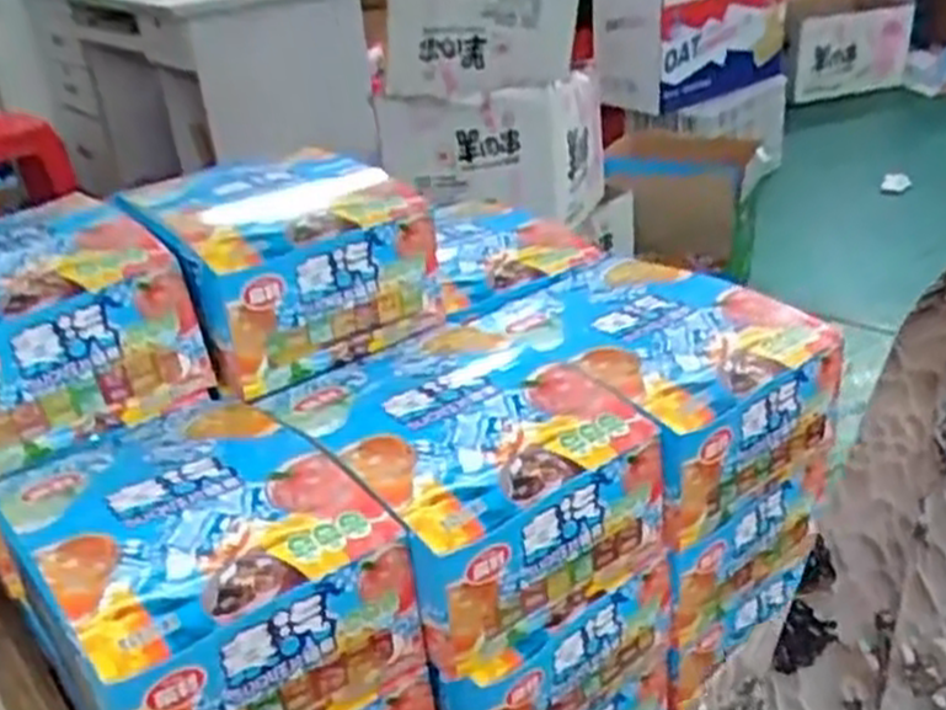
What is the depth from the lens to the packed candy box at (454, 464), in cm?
58.9
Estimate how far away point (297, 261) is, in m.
0.63
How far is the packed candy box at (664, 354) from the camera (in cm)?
65.7
